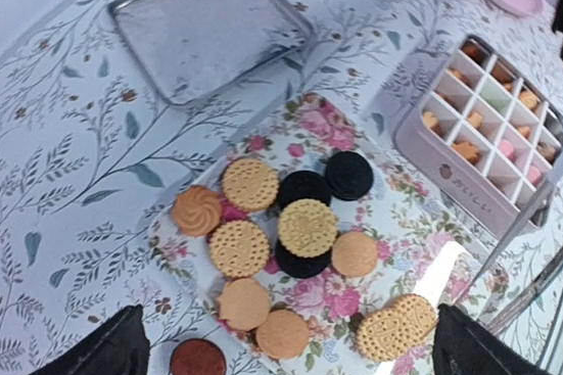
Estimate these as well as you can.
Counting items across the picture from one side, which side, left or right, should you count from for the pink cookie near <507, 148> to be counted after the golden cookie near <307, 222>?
Left
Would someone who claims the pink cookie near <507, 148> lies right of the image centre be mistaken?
No
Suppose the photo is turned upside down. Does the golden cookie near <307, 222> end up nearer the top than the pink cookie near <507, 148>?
Yes
